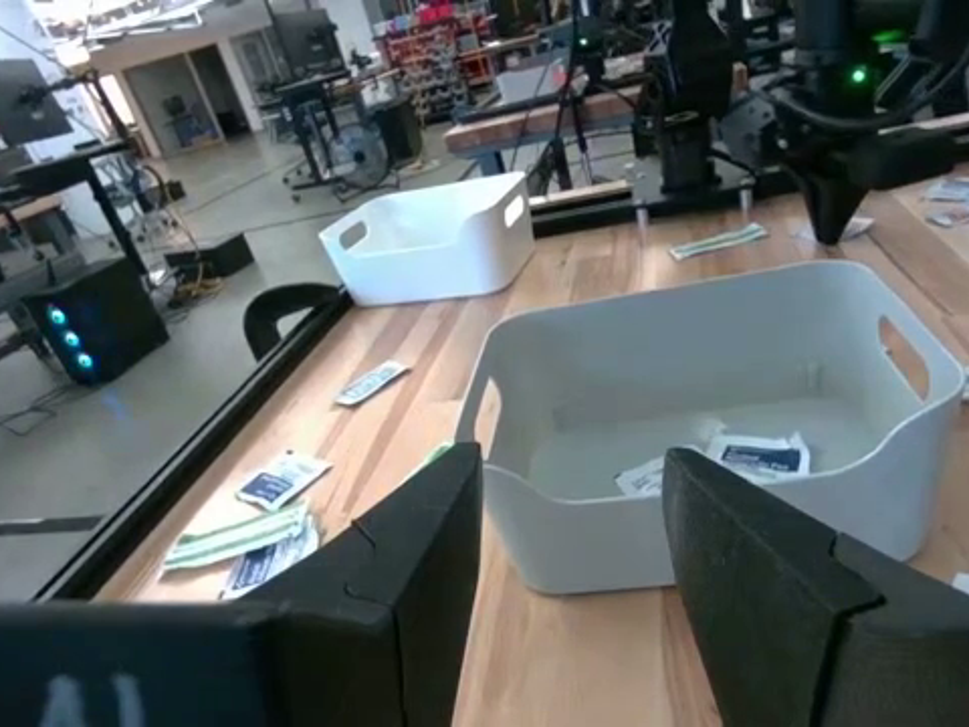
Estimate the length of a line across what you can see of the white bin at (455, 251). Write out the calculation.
Real size ≈ 20.5 cm
Edges: (334, 261), (531, 228)
Size in pixels = √((531 − 334)² + (261 − 228)²) = 200 px
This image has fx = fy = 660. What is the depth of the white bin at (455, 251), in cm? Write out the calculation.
Depth = focal length × real size ÷ size in pixels = 660 × 20.5 ÷ 200 = 67.7 cm
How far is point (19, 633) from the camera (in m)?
0.034
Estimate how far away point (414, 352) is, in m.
0.565
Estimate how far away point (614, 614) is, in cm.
28.1
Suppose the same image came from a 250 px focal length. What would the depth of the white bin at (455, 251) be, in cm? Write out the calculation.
Depth = focal length × real size ÷ size in pixels = 250 × 20.5 ÷ 200 = 25.6 cm
